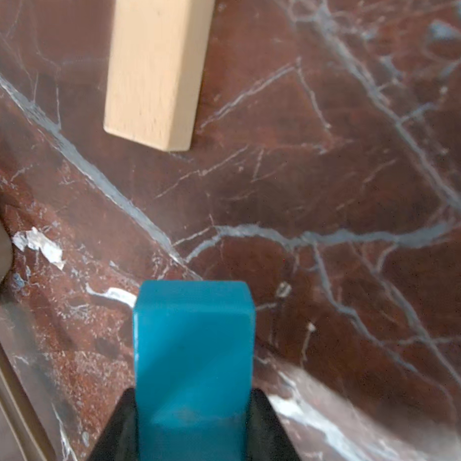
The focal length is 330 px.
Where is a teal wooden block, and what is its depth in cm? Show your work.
Position in the image: (193, 319)
Endpoints: (135, 393), (250, 393)
Size in the image = 250 − 135 = 115 px
True size ≈ 2.9 cm
Distance from the camera = focal length × true size / size in the image = 330 × 2.9 / 115 = 8.3 cm
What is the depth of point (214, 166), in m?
0.112
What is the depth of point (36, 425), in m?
0.177
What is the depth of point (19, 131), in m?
0.171
